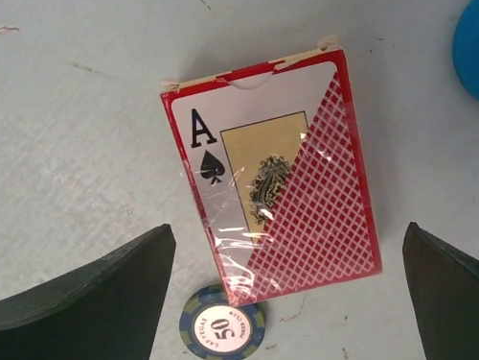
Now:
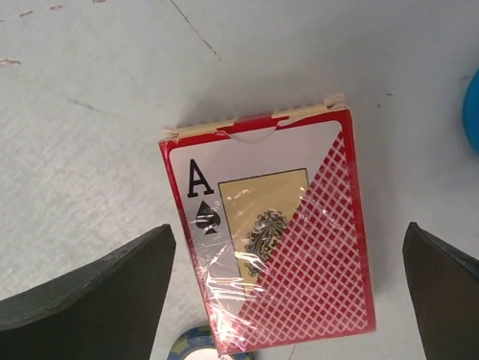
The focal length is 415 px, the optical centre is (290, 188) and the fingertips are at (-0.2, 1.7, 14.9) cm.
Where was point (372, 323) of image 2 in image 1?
[378, 264]
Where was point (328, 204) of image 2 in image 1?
[328, 146]
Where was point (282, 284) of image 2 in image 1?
[288, 230]
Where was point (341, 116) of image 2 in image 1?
[335, 57]
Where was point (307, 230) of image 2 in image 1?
[309, 174]
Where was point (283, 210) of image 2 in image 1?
[285, 154]
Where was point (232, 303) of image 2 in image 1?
[241, 253]
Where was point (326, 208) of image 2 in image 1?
[326, 150]
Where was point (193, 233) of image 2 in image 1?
[198, 184]
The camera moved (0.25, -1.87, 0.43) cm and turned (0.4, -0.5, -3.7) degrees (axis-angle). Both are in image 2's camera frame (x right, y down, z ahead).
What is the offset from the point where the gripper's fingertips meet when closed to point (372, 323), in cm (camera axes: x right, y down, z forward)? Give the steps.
Match in image 1: (378, 264)
Lens distortion: small
With the camera's turn undone = (378, 264) rotated by (-0.4, 0.5, 3.7) degrees = (377, 273)
Parallax in y = 273 − 323 = -50 px
Pixels from centre = 273 − 188 = 85 px
Depth = (focal length × move down − pixels from centre × move ahead) ÷ parallax = (415 × (-1.87) − 85 × 0.43) ÷ (-50) = (-776.05 − 36.55) ÷ (-50) = -812.6 ÷ (-50) = 16.3 cm
Right of the camera = (x − centre x) × depth ÷ focal length = (372 − 290) × 16.3 ÷ 415 = 3.2 cm
Down from the camera = (y − centre y) × depth ÷ focal length = (323 − 188) × 16.3 ÷ 415 = 5.3 cm
Offset = (right, down, depth) − fingertips = (3.2, 5.3, 16.3) − (-0.2, 1.7, 14.9) = (3.4, 3.6, 1.4) cm
Would the fingertips close on that exact spot? no
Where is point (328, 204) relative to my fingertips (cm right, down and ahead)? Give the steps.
Match in image 1: (328, 146)
Lens distortion: small
With the camera's turn undone = (328, 146) rotated by (-0.4, 0.5, 3.7) degrees = (334, 152)
Parallax in y = 152 − 204 = -52 px
Pixels from centre = 152 − 188 = -36 px
Depth = (focal length × move down − pixels from centre × move ahead) ÷ parallax = (415 × (-1.87) − (-36) × 0.43) ÷ (-52) = (-776.05 − (-15.48)) ÷ (-52) = -760.57 ÷ (-52) = 14.6 cm
Right of the camera = (x − centre x) × depth ÷ focal length = (328 − 290) × 14.6 ÷ 415 = 1.3 cm
Down from the camera = (y − centre y) × depth ÷ focal length = (204 − 188) × 14.6 ÷ 415 = 0.6 cm
Offset = (right, down, depth) − fingertips = (1.3, 0.6, 14.6) − (-0.2, 1.7, 14.9) = (1.5, -1.1, -0.3) cm
Would the fingertips close on that exact spot? maybe
